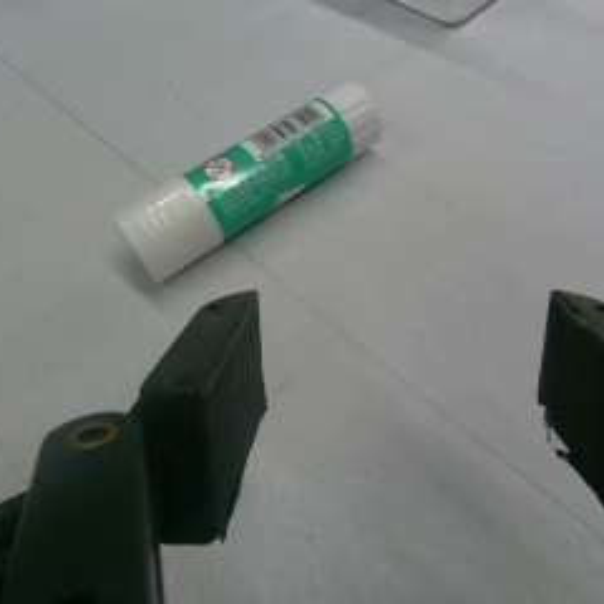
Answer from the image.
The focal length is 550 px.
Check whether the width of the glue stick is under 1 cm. no
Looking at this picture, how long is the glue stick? 9.5 cm
